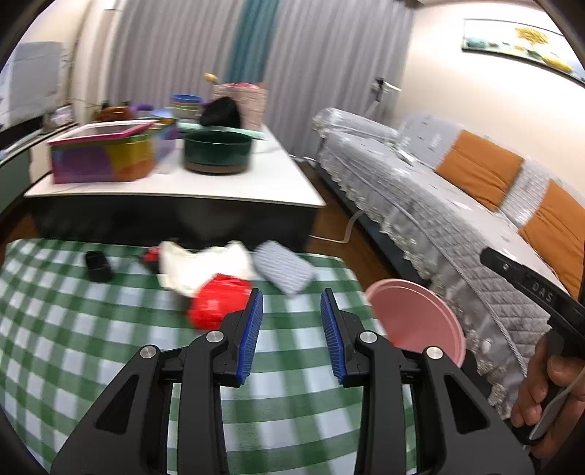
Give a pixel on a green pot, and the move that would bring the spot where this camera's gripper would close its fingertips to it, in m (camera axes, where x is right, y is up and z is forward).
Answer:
[218,151], offset (-0.124, 0.180, 0.211)

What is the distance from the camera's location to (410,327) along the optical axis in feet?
1.546

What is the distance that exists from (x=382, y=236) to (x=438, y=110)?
1387mm

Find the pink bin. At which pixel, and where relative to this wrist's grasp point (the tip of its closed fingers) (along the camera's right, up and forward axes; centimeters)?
(415, 321), offset (29.6, -16.6, 33.0)

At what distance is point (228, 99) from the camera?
599mm

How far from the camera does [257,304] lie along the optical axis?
0.107 m

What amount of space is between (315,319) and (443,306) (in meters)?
0.333

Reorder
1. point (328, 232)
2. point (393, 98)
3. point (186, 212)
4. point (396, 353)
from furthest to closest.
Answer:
point (393, 98)
point (328, 232)
point (186, 212)
point (396, 353)

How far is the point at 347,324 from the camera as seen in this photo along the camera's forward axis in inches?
3.47

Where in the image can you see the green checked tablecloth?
(91, 346)

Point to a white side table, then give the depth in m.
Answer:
[190, 186], 0.310 m

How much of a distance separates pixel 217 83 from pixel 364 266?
37.40 inches

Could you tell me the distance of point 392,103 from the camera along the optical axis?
1906 millimetres

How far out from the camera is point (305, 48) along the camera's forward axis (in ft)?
4.952

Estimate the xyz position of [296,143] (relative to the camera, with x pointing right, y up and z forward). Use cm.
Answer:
(3.4, 92.9, 207.6)

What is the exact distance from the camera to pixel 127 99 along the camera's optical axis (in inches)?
52.85

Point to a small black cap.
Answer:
(97,266)

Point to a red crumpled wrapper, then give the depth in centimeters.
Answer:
[215, 305], 22.9 centimeters

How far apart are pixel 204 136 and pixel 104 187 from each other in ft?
0.729

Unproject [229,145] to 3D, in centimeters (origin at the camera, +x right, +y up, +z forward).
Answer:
(-10.7, 15.5, 34.5)

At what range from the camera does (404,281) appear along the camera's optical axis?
1.470 feet

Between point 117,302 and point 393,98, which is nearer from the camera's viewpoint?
point 117,302

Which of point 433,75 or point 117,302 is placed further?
point 433,75
